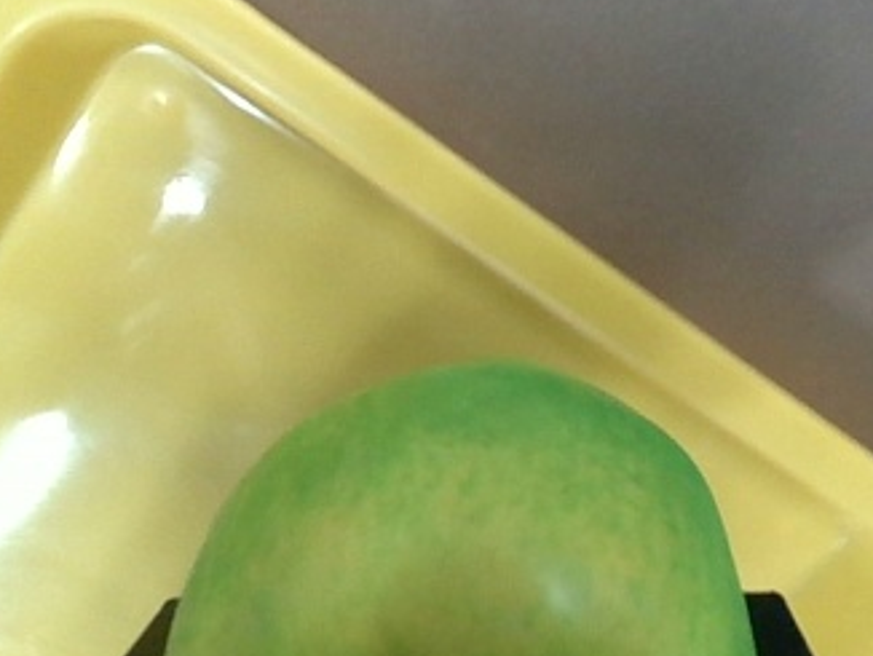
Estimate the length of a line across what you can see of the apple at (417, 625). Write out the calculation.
Real span ~ 6.9 cm
Opposite edges: (175, 625), (748, 625)
Apparent span = 748 - 175 = 573 px
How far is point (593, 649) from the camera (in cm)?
11.2
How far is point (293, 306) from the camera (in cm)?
24.2
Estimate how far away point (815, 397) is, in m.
0.259
